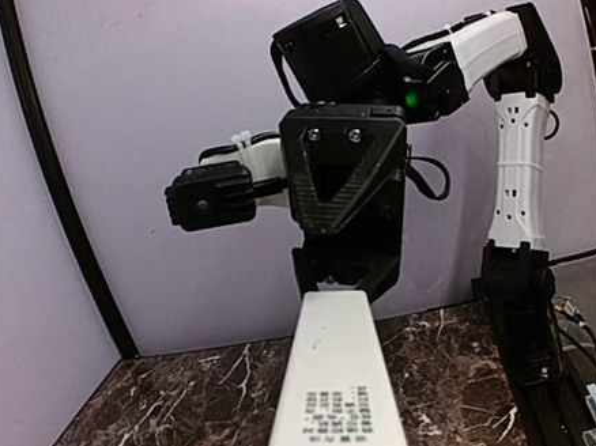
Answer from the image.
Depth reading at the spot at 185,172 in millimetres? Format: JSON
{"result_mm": 276}

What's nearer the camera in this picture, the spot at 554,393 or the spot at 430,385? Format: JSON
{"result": "spot at 554,393"}

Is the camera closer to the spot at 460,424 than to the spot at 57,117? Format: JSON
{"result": true}

